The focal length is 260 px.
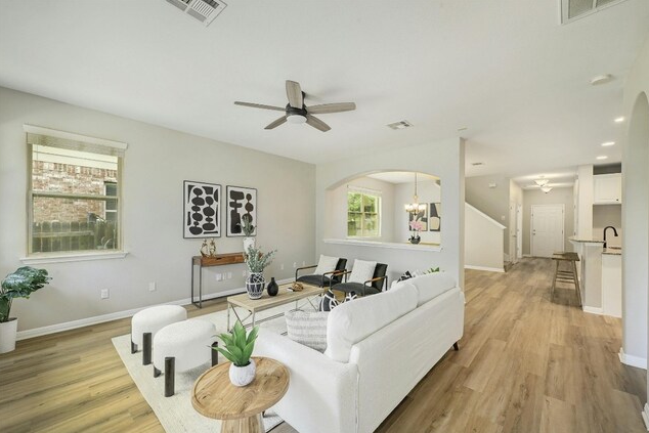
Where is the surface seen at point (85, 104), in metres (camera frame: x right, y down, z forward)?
(-3.15, -1.47, 3.45)

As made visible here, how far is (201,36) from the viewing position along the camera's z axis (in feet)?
6.95

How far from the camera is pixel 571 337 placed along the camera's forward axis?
3307 millimetres

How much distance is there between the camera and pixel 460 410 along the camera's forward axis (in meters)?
1.98

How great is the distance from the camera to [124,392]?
7.13 ft

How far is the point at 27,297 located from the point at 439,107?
520cm

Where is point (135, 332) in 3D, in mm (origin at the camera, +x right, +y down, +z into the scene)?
(-1964, 1203, 2707)

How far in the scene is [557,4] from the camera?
5.71ft

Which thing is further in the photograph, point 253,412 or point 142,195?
point 142,195

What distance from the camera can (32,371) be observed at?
8.08 ft

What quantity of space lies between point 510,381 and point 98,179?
17.8ft

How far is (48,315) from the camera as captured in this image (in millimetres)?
3255

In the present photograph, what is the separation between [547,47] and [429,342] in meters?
2.68

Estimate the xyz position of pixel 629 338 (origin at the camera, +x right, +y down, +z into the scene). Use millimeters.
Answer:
(3105, 1243, 2658)

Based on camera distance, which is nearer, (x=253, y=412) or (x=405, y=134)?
(x=253, y=412)

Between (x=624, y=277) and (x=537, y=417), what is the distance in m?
1.82

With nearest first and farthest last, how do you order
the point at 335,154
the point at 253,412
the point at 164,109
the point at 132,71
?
1. the point at 253,412
2. the point at 132,71
3. the point at 164,109
4. the point at 335,154

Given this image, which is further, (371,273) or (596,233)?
(596,233)

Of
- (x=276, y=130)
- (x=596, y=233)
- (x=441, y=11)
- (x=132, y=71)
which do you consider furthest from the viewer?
(x=596, y=233)

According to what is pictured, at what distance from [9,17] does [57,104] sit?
174cm

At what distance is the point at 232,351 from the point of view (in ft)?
4.71

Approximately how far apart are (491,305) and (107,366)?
5.38 metres

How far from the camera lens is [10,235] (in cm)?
305
